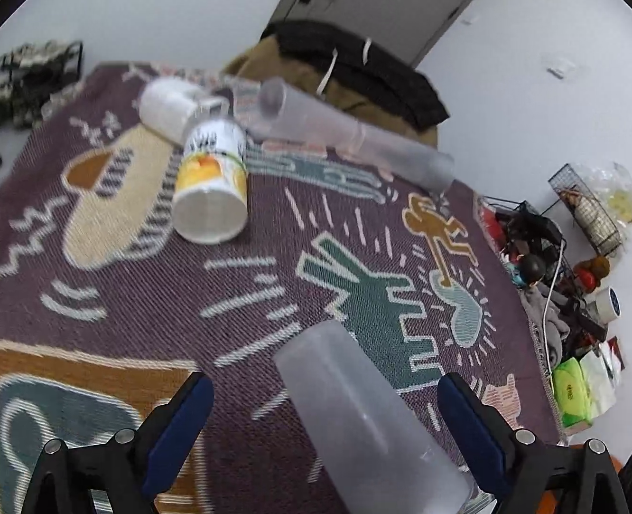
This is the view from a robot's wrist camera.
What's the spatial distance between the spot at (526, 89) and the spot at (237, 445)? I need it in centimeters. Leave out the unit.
141.2
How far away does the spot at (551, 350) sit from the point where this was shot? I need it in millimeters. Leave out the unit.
410
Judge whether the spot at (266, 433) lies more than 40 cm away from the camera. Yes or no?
No
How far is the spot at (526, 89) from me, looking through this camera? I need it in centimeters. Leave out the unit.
82.7
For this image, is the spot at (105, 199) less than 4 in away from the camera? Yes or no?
No
